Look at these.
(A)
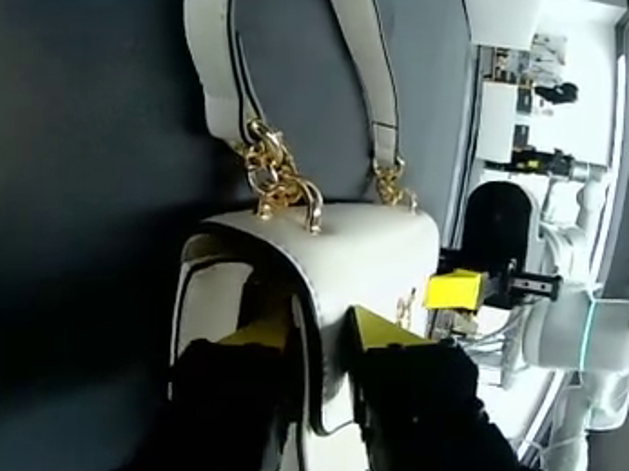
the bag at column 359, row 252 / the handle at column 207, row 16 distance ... 8.9 cm
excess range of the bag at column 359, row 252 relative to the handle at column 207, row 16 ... 4.6 cm
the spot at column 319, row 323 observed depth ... 9.9 cm
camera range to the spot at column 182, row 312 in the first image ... 11.3 cm
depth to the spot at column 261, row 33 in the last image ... 12.5 cm
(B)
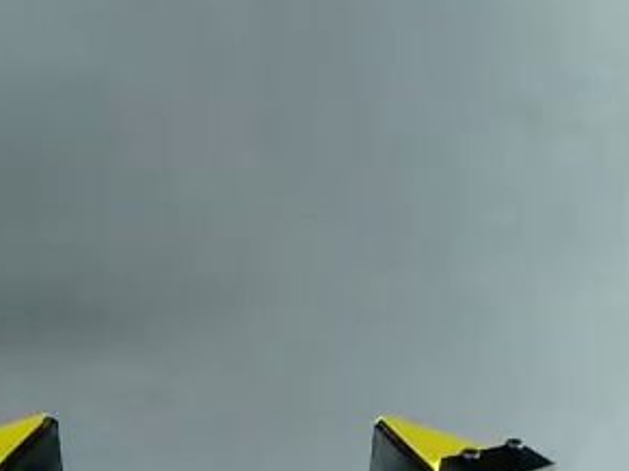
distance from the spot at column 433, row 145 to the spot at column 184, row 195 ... 15.9 cm
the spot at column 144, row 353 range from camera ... 22.7 cm
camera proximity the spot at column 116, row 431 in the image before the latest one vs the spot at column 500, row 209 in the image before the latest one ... The spot at column 116, row 431 in the image before the latest one
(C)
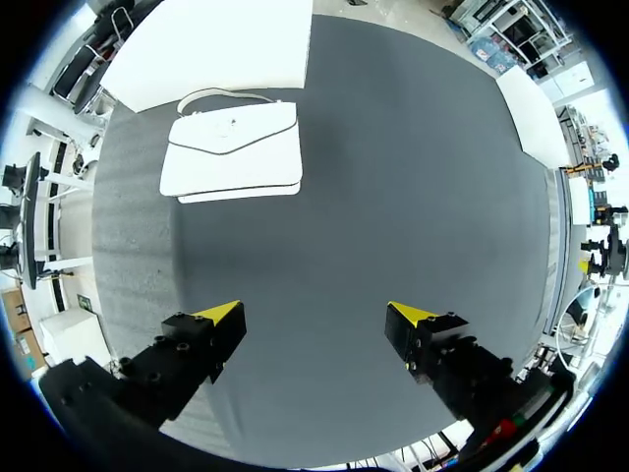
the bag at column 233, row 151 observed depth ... 23.9 cm
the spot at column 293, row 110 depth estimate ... 25.1 cm
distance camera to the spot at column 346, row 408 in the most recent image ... 32.6 cm
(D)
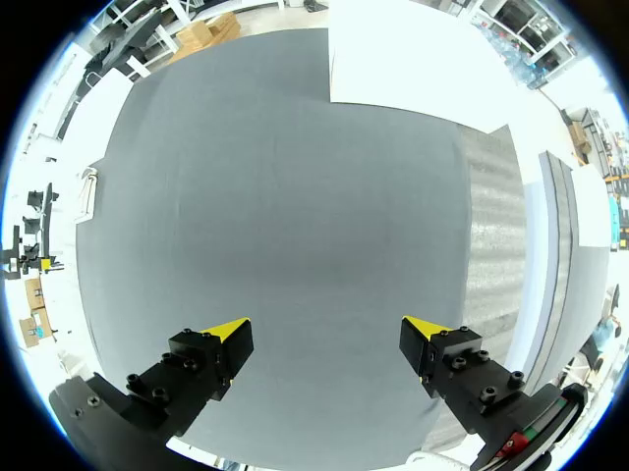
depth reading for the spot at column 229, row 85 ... 31.9 cm
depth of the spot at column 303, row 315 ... 32.3 cm
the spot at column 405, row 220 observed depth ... 32.4 cm
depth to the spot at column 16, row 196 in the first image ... 6.5 cm
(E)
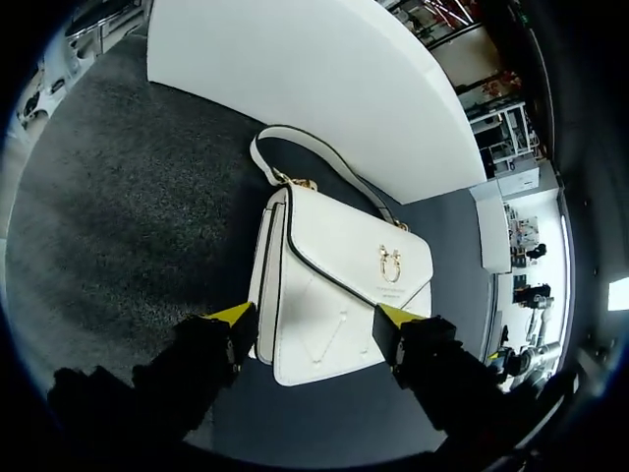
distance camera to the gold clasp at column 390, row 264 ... 17.0 cm
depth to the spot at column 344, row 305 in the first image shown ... 11.3 cm
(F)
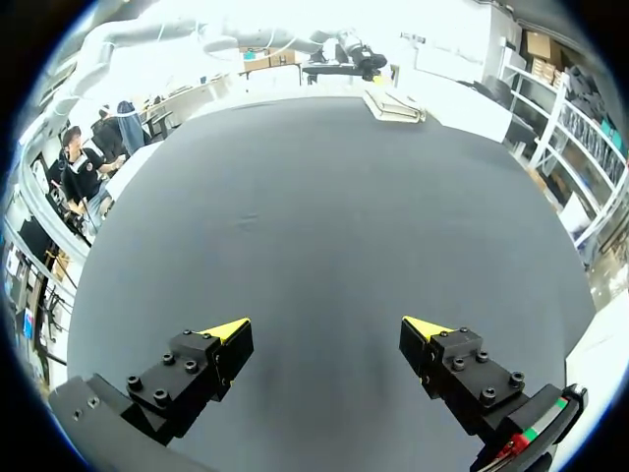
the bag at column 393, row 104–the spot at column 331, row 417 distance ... 69.8 cm
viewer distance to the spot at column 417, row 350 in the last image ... 8.4 cm
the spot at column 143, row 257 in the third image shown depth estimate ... 28.4 cm
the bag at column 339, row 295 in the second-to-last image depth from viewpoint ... 13.6 cm
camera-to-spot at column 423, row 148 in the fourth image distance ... 32.4 cm
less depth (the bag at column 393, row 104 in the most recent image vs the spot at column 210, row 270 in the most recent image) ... The spot at column 210, row 270 in the most recent image
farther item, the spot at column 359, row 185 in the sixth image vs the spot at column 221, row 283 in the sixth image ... The spot at column 359, row 185 in the sixth image
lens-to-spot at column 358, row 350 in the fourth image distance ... 32.4 cm
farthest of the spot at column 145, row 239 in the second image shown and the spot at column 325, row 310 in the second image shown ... The spot at column 325, row 310 in the second image shown
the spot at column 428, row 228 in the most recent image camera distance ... 27.2 cm
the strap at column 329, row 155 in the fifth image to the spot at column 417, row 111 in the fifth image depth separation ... 8.1 cm
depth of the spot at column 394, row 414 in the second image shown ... 28.9 cm
